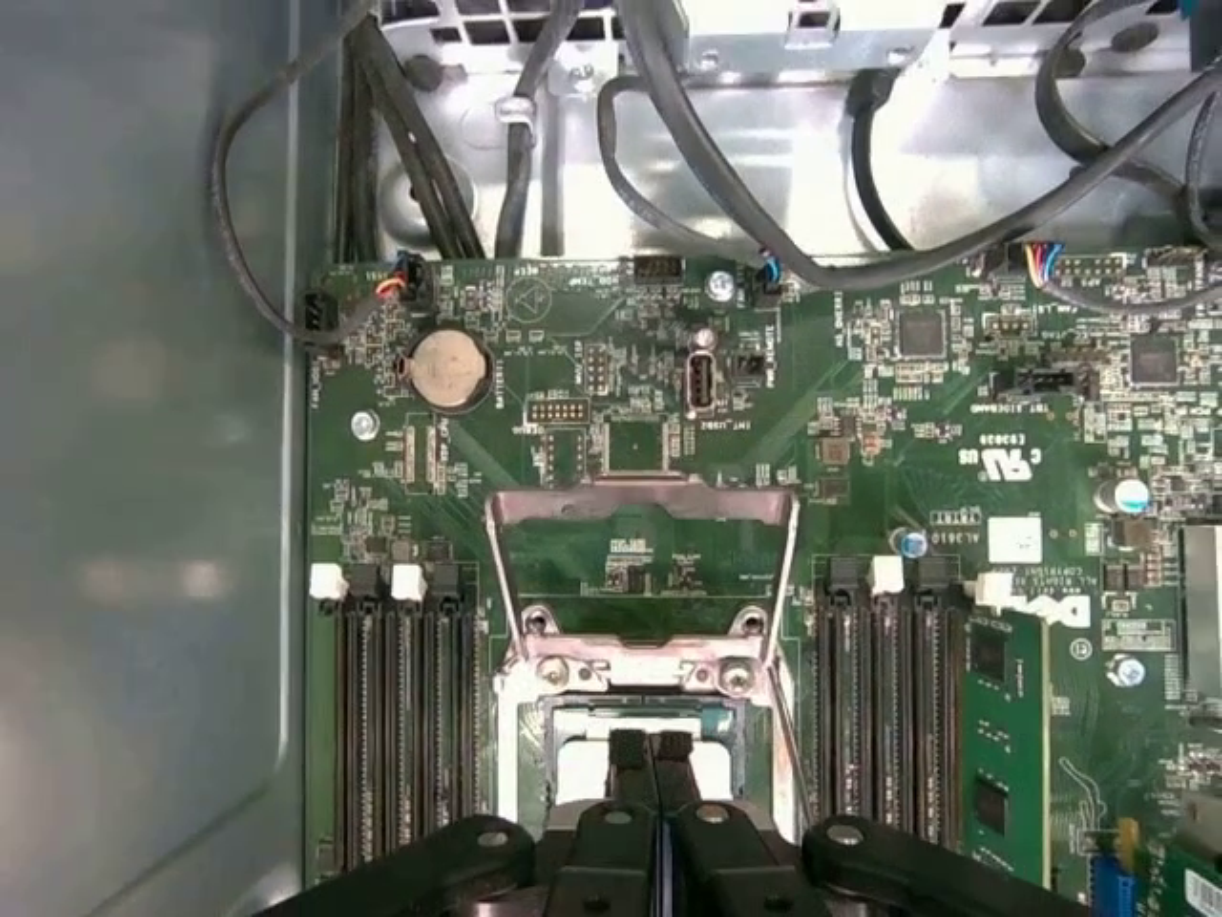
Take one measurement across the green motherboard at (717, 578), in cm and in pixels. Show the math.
True size ~ 21.7 cm
Edge pixels: (312, 575), (1185, 582)
Size in pixels = sqrt((1185 - 312)**2 + (582 - 575)**2) = 873 px
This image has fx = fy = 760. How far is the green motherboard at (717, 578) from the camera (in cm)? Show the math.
Distance from the camera = focal length * true size / size in pixels = 760 * 21.7 / 873 = 18.9 cm
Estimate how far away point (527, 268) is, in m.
0.202
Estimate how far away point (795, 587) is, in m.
0.194
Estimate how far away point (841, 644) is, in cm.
19.0
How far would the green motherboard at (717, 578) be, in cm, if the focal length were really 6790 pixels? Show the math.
Distance from the camera = focal length * true size / size in pixels = 6790 * 21.7 / 873 = 168.8 cm
